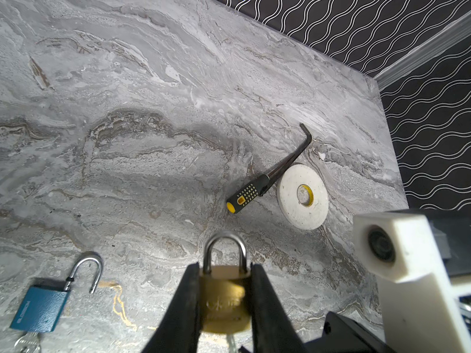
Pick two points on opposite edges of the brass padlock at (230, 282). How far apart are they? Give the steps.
Actual size ~ 2.0 cm
Edges: (200, 282), (250, 282)
Size in pixels = 250 - 200 = 50 px
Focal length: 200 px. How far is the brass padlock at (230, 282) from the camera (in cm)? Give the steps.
Depth = focal length * actual size / size in pixels = 200 * 2.0 / 50 = 8.0 cm
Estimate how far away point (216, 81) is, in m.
0.395
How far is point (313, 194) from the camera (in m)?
0.396
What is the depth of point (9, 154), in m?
0.237
